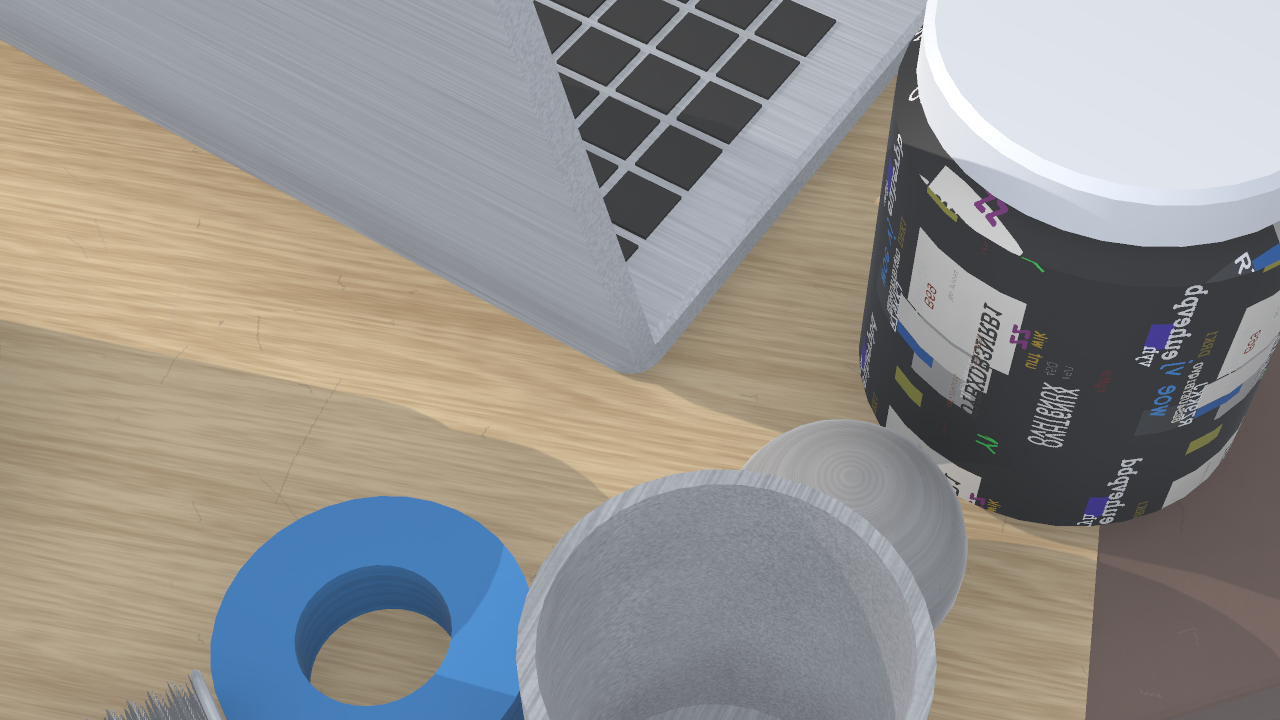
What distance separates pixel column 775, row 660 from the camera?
33.9 cm

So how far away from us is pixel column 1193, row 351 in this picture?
33.3 cm

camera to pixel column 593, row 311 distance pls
38.5 cm

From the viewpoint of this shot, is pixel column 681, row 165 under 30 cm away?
no

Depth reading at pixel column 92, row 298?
43.3 cm

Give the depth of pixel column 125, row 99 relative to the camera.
46.6 cm

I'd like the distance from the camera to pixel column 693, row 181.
43.5 cm

